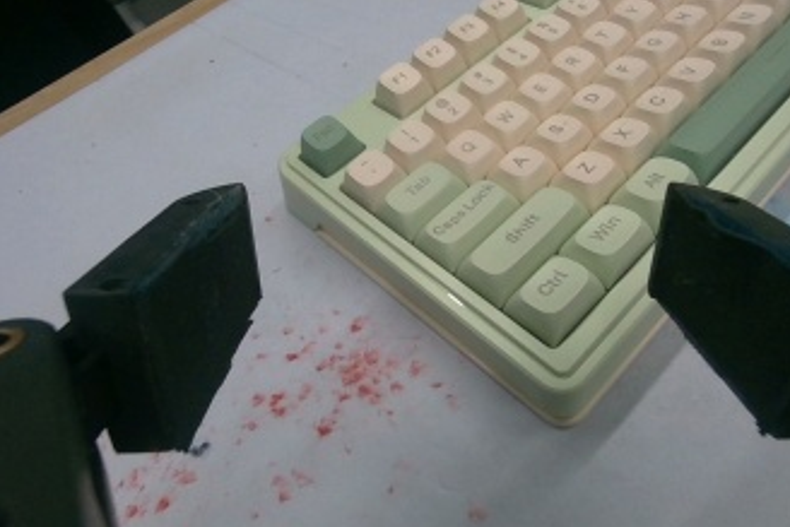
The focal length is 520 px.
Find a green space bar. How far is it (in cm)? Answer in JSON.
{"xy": [711, 135], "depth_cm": 15.9}
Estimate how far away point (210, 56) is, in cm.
34.3
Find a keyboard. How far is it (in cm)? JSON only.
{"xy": [637, 73], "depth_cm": 18.3}
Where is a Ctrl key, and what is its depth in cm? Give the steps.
Pixel: (562, 292)
Opposite edges: (527, 328), (585, 270)
Apparent size = √((585 − 527)² + (328 − 270)²) = 82 px
Physical size ≈ 2.2 cm
Distance = focal length × physical size / apparent size = 520 × 2.2 / 82 = 14.0 cm
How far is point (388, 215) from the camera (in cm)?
17.1
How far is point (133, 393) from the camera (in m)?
0.07
